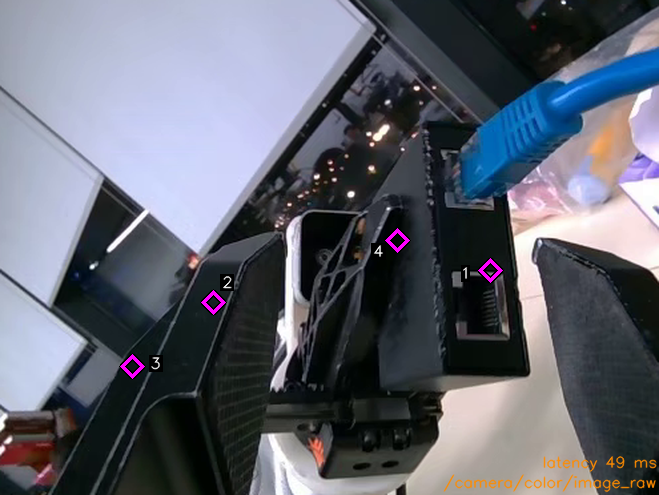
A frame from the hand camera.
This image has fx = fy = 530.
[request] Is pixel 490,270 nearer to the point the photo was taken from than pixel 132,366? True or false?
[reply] false
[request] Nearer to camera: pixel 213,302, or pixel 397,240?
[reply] pixel 213,302
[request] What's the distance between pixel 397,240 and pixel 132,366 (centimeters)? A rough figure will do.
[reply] 7 cm
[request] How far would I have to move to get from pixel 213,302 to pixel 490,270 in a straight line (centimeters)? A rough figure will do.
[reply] 5 cm
